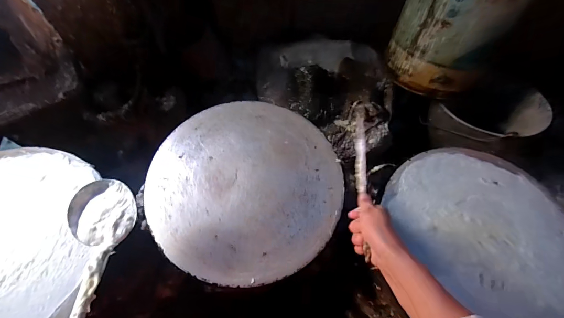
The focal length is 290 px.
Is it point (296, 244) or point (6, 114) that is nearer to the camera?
point (296, 244)

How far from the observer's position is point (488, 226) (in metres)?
0.527

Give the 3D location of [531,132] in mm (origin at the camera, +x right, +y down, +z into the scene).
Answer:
(713, -76, 843)

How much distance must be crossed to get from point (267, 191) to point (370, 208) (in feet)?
0.639

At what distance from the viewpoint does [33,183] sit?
53.6cm

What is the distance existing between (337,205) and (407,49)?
1.704 ft

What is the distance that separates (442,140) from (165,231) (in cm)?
82.9

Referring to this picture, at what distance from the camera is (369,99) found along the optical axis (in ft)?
2.908

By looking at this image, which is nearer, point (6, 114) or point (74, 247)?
point (74, 247)

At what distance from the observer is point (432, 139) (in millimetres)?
947

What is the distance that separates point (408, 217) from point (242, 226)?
30.2cm

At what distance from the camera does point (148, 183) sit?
56.9cm

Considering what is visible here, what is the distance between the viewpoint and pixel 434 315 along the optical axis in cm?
35.4

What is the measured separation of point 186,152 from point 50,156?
26.3 cm

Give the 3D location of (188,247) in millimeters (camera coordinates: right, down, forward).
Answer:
(-163, 154, 514)

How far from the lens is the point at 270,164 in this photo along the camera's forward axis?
58.4 centimetres

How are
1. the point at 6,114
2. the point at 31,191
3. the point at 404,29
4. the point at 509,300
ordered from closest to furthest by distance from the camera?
the point at 509,300 → the point at 31,191 → the point at 6,114 → the point at 404,29

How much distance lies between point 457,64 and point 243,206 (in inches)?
25.83

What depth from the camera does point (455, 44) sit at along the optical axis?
73.2 centimetres

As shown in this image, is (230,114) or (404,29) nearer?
(230,114)

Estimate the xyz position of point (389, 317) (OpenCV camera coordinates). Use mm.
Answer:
(216, 320, 596)

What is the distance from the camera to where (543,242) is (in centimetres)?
53.1

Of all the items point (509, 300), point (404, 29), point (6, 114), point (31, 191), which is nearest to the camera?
point (509, 300)
